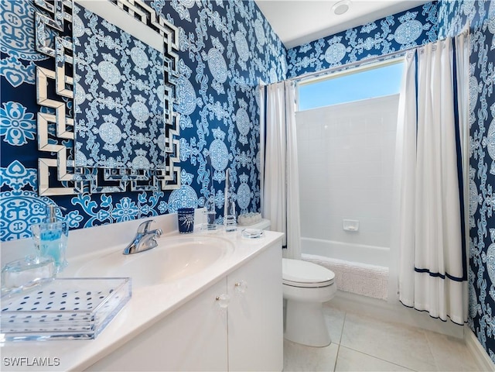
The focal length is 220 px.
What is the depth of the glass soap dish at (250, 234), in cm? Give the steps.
Edges: (241, 233), (263, 234)
True size ≈ 11.5 cm
Apparent size = √((263 - 241)² + (234 - 233)²) = 22 px
Depth = focal length × true size / apparent size = 220 × 11.5 / 22 = 115.0 cm
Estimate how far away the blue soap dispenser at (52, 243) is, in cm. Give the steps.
Edges: (58, 207), (54, 265)
True size ≈ 18.1 cm
Apparent size = √((58 - 54)² + (265 - 207)²) = 58 px
Depth = focal length × true size / apparent size = 220 × 18.1 / 58 = 68.7 cm
